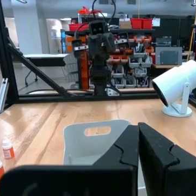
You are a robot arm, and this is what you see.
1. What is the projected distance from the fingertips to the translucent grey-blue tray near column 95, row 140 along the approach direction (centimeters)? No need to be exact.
23 centimeters
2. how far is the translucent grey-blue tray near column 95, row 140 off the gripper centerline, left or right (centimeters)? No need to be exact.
7 centimeters left
